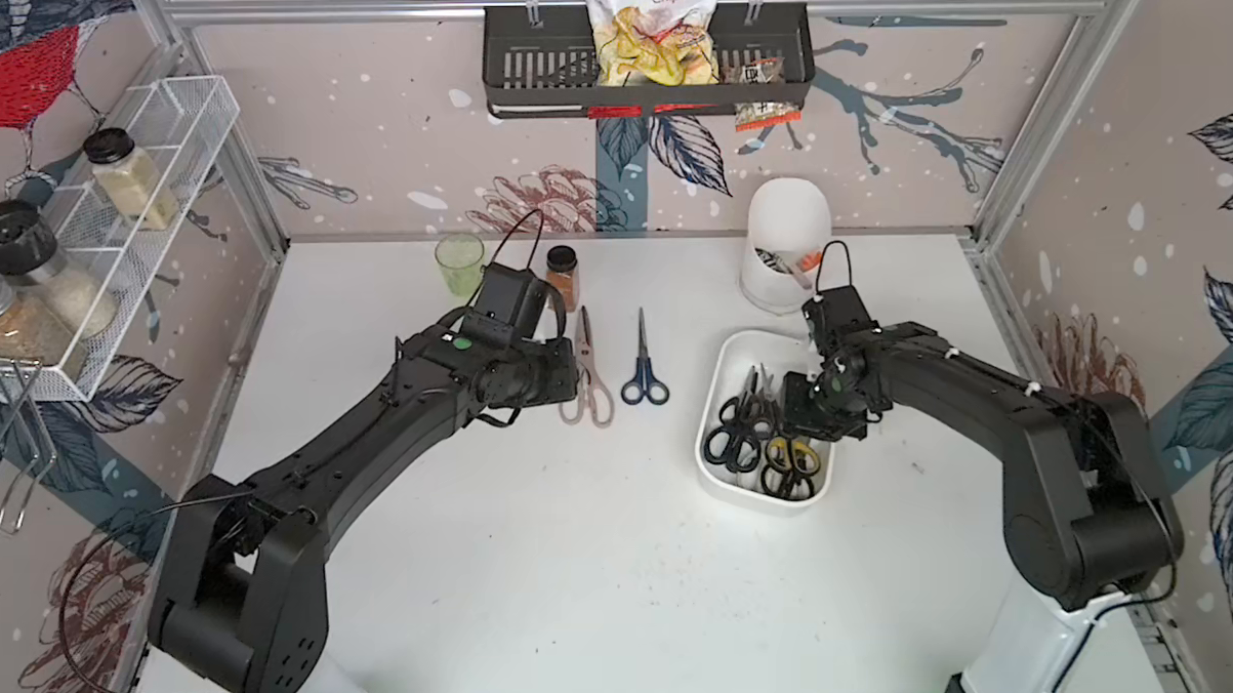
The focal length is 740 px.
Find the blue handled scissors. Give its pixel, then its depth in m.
(645, 385), 1.037 m
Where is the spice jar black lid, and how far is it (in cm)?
(121, 167), 74.2 cm
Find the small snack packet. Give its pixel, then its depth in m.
(746, 115), 0.910 m
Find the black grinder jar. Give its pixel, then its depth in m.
(69, 289), 0.681 m
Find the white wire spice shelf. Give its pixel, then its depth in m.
(142, 163), 0.759 m
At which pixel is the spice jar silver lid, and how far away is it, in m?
(42, 338), 0.635 m
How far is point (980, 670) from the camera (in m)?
0.643
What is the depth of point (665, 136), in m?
1.158
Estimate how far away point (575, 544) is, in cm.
90.8
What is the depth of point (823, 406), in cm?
84.1
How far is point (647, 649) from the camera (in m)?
0.829
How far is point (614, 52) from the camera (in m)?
0.894
